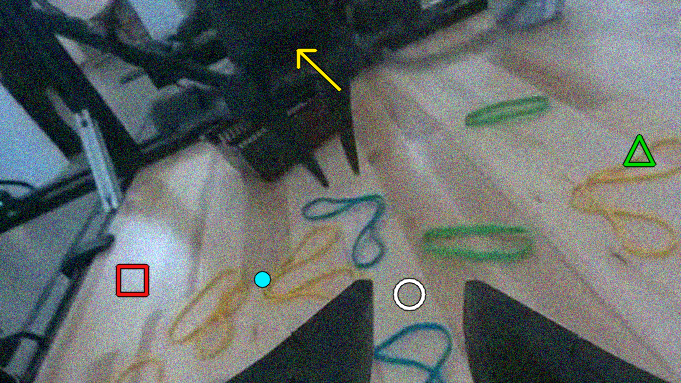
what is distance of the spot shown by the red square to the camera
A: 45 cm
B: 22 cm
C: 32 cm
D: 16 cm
A

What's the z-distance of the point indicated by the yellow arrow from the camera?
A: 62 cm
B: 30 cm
B

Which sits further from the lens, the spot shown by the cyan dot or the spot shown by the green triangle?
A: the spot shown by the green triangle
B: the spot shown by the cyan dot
B

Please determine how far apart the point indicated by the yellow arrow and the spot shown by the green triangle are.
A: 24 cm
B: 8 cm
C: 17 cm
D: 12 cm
A

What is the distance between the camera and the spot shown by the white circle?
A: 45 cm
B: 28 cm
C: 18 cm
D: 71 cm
B

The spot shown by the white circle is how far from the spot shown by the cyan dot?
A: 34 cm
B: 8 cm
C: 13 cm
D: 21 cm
C

